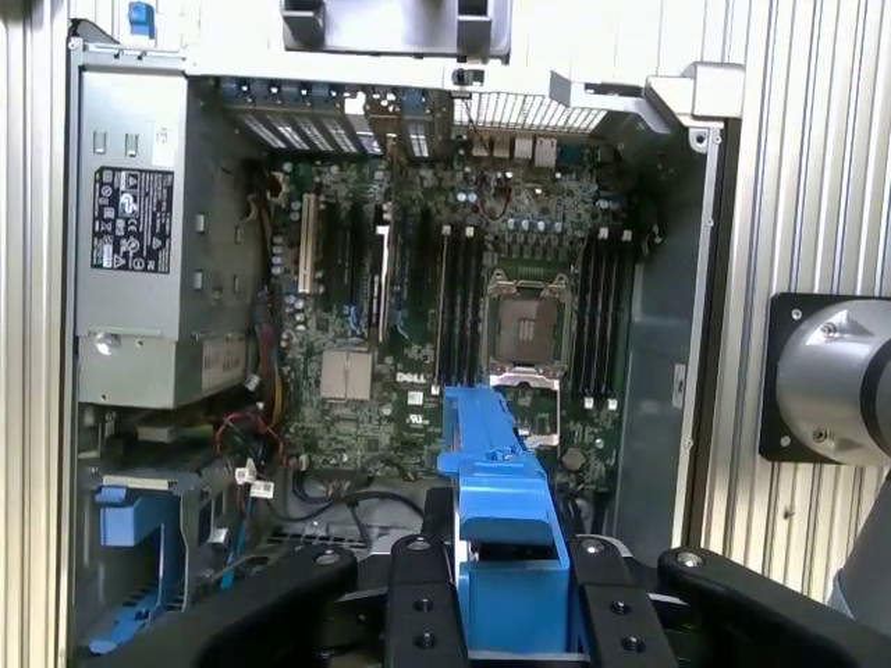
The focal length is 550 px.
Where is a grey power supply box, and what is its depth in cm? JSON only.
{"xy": [146, 251], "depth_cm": 34.9}
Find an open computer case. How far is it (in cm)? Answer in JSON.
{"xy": [668, 347], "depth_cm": 40.9}
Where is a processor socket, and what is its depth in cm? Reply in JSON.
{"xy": [526, 326], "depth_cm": 50.1}
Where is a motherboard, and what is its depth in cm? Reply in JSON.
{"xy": [419, 320], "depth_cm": 50.1}
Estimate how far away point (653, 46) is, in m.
0.509
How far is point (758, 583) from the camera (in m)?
0.101
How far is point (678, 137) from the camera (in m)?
0.357
